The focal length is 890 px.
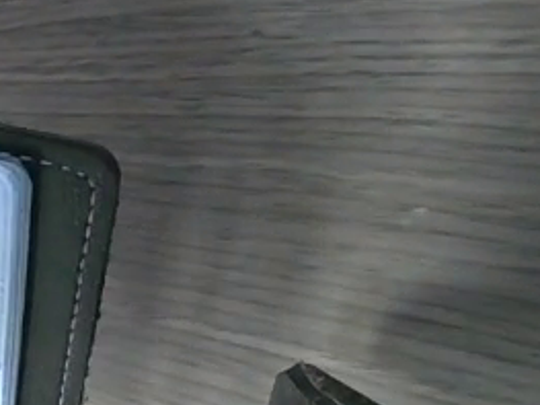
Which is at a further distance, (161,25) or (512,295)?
(161,25)

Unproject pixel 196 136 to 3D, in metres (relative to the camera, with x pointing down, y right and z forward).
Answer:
(-0.013, -0.015, 0.174)

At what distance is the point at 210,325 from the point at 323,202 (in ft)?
0.131

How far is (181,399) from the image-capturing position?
19.4cm

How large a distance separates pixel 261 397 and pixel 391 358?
0.105ft

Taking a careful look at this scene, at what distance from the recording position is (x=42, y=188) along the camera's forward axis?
0.122 meters

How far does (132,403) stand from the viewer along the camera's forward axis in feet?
0.673

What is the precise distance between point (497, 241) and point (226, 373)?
6.5 cm

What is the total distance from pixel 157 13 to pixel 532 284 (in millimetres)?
82

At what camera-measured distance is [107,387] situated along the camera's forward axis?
20.9 centimetres

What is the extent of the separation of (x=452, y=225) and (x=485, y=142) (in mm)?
14

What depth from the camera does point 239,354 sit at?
0.181m

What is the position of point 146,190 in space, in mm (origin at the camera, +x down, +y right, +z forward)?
(-3, -26, 185)

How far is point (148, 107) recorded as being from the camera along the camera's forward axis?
0.179 metres

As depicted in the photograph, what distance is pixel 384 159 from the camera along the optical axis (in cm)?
15.2

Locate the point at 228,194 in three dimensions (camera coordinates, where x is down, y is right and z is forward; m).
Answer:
(-0.001, -0.008, 0.172)

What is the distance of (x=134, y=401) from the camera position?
20.4cm

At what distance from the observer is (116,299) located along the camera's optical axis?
19.9 centimetres

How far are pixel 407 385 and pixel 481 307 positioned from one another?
0.021 metres
